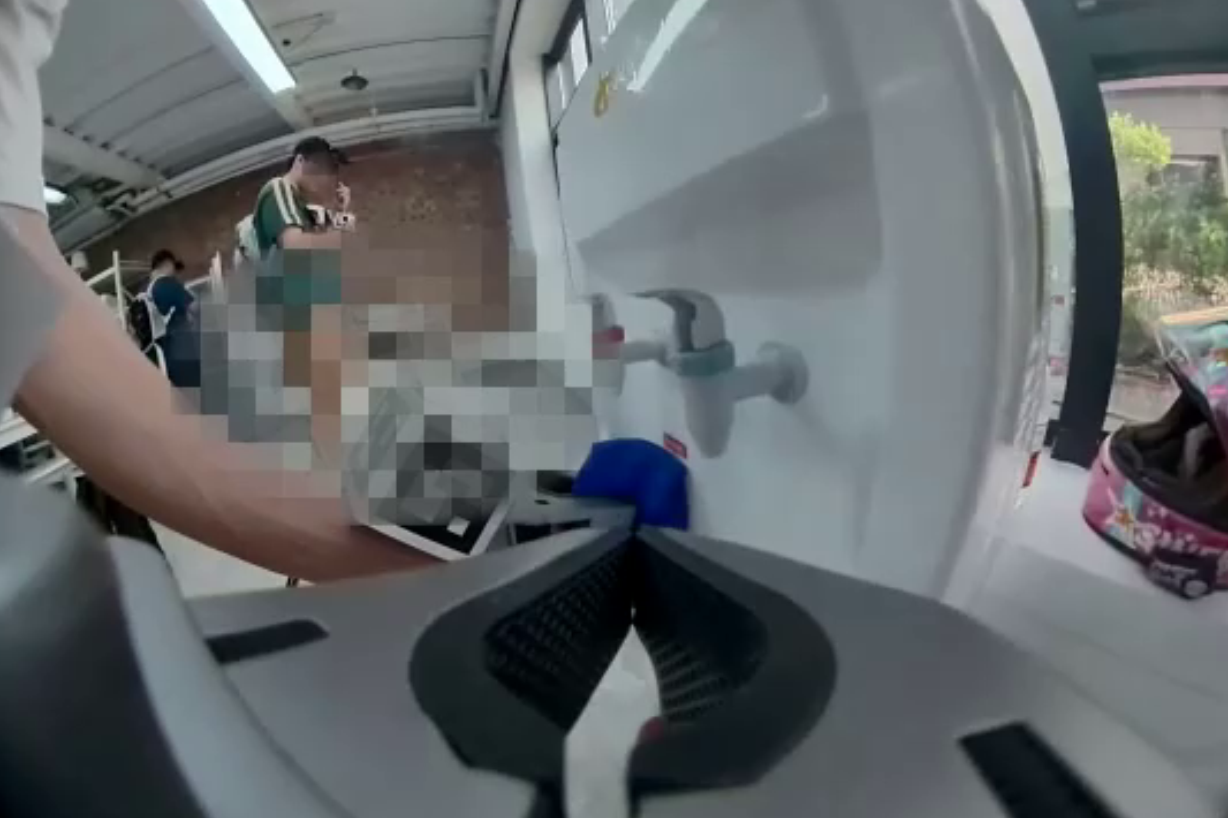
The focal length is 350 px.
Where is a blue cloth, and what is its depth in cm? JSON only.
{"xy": [641, 475], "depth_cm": 26.3}
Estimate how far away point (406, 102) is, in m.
2.48
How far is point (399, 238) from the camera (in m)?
2.82
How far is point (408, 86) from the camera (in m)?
2.27
